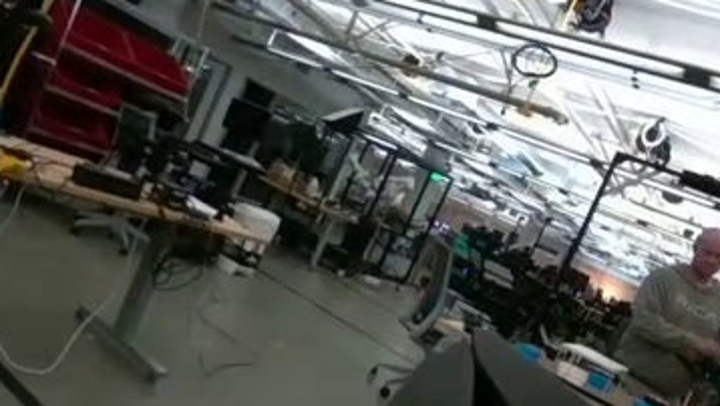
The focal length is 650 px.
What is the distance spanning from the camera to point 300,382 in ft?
11.615

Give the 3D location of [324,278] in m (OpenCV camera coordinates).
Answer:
(-0.301, 0.670, 5.713)

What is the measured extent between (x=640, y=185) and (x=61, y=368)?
9.098ft

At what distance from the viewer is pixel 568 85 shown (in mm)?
5017

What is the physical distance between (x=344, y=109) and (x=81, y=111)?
2.095 metres

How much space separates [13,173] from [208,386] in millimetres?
1307

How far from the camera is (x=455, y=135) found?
18.134ft

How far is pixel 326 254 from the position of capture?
218.36 inches

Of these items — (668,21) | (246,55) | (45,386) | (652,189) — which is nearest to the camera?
(45,386)

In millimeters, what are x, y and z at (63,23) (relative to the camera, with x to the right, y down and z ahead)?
(-1966, -1190, 4508)

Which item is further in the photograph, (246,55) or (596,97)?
(246,55)

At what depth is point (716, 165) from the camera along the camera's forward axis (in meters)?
4.551

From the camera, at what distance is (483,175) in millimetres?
5399

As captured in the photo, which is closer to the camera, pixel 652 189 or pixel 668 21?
pixel 652 189

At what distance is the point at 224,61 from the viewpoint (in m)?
5.526

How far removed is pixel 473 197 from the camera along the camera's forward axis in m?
5.378

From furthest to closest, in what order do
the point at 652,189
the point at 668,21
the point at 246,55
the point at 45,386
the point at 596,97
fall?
the point at 246,55 → the point at 596,97 → the point at 668,21 → the point at 652,189 → the point at 45,386

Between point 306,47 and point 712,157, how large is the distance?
3.323 m

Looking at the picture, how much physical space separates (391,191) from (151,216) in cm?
303.2

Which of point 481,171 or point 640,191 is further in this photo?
point 481,171

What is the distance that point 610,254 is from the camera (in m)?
3.304

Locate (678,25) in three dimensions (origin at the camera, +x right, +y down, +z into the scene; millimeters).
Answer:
(2043, -1137, 4094)

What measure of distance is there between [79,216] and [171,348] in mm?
2106
